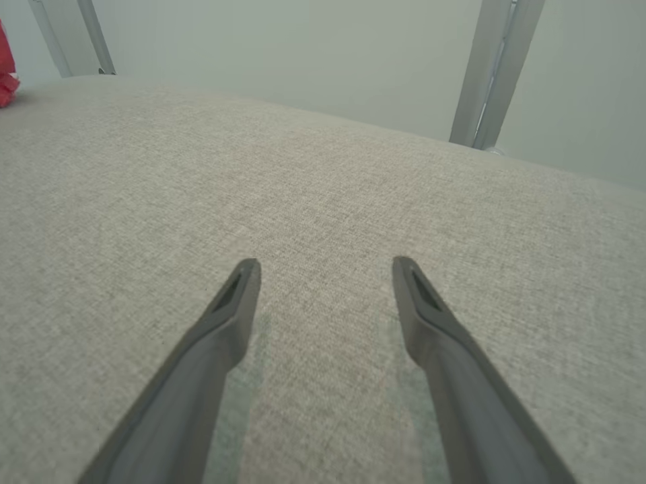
Of point column 454, row 298 and point column 585, row 93, which sits deeper in the scene?
Looks like point column 585, row 93.

Can you tell how far point column 332, row 162 is from the camera? (Unit: centimeters)
Its depth is about 20 centimetres.

is point column 540, row 388 nearer to camera compared to point column 433, row 112
yes

